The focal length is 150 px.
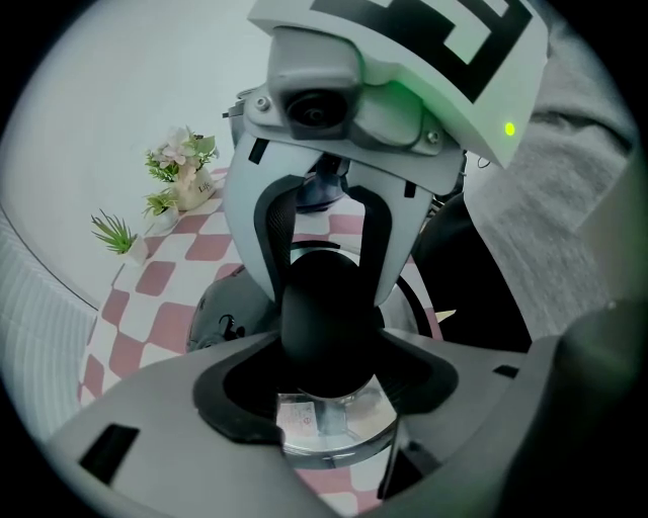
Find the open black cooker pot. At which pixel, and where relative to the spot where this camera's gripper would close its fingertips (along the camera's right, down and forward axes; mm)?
[326,329], offset (-7, -4, -12)

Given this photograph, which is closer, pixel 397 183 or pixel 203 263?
pixel 397 183

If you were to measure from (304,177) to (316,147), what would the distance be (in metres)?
0.014

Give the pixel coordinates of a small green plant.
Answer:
[112,234]

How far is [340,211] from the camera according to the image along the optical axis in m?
0.318

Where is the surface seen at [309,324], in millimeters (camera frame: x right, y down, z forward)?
(-11, 47, 100)

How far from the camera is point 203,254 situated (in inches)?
8.57

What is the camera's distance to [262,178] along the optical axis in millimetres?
64

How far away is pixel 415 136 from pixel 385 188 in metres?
0.028

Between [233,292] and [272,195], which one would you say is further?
[233,292]

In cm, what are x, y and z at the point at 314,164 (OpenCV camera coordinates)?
(-0.5, -4.2, 6.3)

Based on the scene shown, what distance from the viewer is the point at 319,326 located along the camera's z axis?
9.9 centimetres

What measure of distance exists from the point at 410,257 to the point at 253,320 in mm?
258

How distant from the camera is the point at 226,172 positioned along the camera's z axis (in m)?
0.452

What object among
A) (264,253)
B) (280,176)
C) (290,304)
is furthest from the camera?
(290,304)

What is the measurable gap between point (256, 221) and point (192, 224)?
1.049ft

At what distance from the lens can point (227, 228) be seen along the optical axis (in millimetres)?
263

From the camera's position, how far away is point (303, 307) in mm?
105

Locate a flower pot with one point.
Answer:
(182,167)

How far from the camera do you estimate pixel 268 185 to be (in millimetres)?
66
